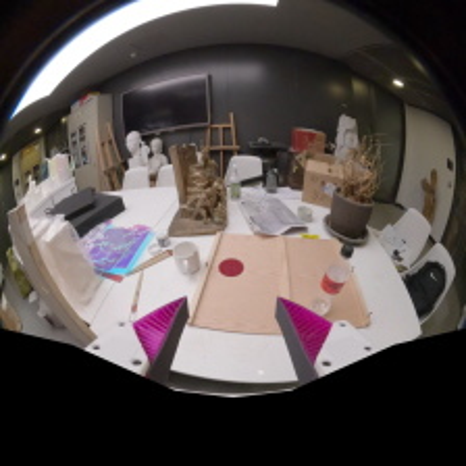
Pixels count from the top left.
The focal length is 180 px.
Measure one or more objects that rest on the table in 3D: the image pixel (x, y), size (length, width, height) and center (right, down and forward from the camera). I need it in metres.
white mug: [184, 254]; [0.092, 0.083, 0.085]; [-0.165, 0.092, 0.623] m

